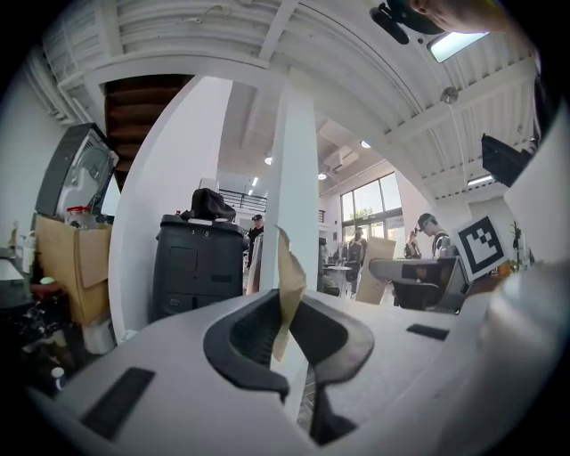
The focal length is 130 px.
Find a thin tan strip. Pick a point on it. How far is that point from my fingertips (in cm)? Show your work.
Where the fingertips would meet: pixel (294, 288), depth: about 11.0 cm
Thin tan strip: pixel (288, 276), depth: about 9.6 cm
Ahead = object depth - fingertip depth = 9.6 - 11.0 = -1.4 cm
Right of the fingertips: about -0.6 cm
Down from the fingertips: about -1.7 cm
Distance = sqrt(ahead^2 + right^2 + down^2) = sqrt((-1.4)^2 + (-0.6)^2 + (-1.7)^2) = 2.3 cm
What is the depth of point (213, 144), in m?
2.029
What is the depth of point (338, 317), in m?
0.063
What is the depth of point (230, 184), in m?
6.092
